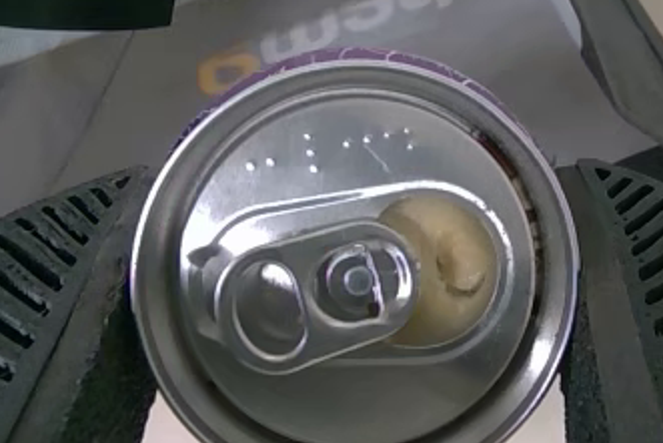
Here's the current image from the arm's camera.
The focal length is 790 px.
> width of the can? Give it in metres. Answer in JSON.
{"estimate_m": 0.054}
> How far is the can from me, looking through this camera? Give it in metres. Answer in JSON.
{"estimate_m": 0.093}
